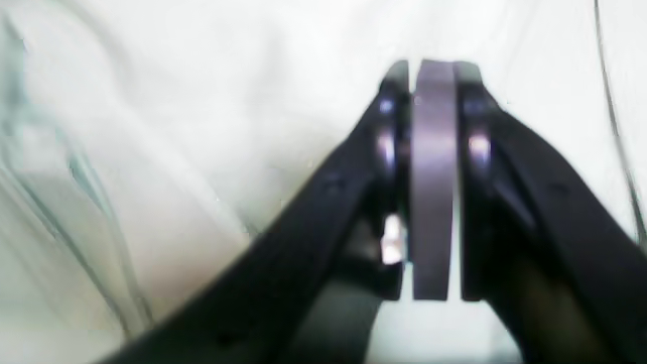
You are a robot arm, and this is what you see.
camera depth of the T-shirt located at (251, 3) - 0.23 m
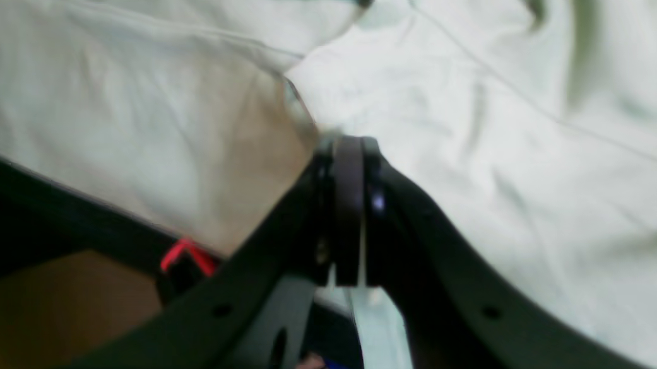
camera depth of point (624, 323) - 0.14 m
